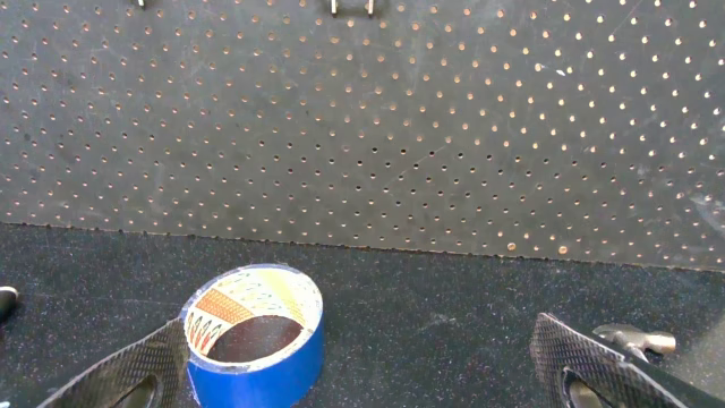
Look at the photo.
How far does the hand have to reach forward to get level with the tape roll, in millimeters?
135
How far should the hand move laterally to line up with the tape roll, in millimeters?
left 86
